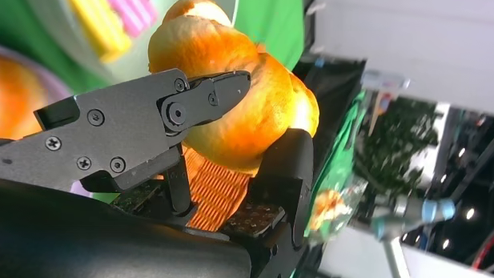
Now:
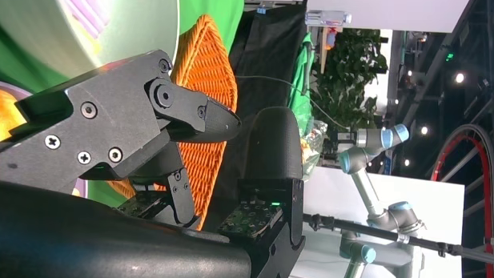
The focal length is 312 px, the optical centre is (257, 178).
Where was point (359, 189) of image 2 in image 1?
[389, 260]
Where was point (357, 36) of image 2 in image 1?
[411, 108]
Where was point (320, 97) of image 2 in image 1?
[363, 158]
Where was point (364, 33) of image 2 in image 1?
[419, 106]
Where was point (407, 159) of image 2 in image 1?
[447, 240]
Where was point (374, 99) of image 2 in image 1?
[419, 172]
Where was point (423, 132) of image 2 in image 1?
[468, 216]
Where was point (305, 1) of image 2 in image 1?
[364, 62]
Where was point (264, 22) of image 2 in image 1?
[320, 73]
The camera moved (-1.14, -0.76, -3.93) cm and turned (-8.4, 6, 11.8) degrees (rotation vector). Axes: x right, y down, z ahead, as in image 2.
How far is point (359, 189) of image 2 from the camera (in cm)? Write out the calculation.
In image 1: (389, 260)
Lens distortion: small
With the camera's turn undone = (389, 260) rotated by (8.4, -6, -11.8) degrees = (358, 187)
Parallax in y = 187 − 189 = -2 px, too small to triangulate
Estimated depth ≈ 165.1 cm
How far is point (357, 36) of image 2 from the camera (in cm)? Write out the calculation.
In image 1: (411, 108)
Lens distortion: small
With the camera's turn undone = (411, 108) rotated by (8.4, -6, -11.8) degrees = (357, 35)
Parallax in y = 35 − 36 = -1 px, too small to triangulate
Estimated depth ≈ 440.9 cm
